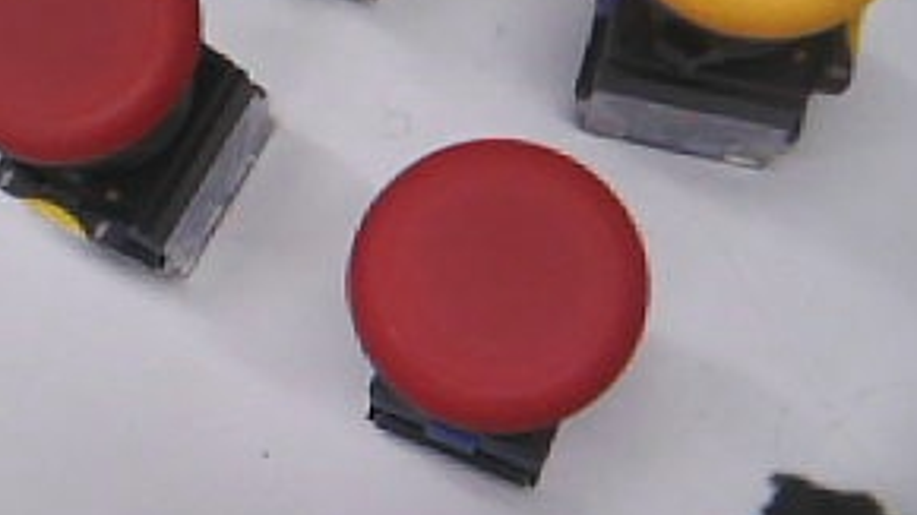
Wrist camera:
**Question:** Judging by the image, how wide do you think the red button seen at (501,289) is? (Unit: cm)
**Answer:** 3.8 cm

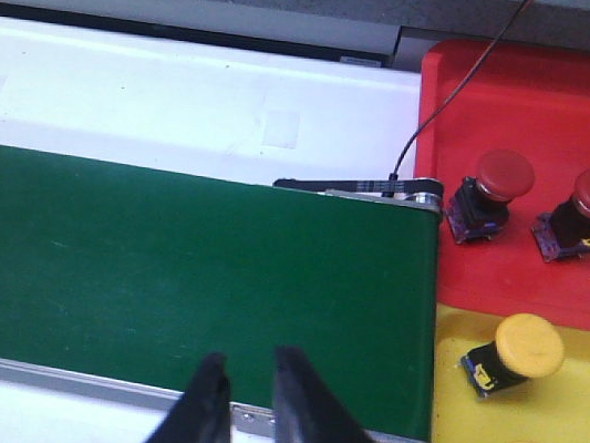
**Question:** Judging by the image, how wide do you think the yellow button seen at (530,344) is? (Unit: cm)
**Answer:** 3.7 cm

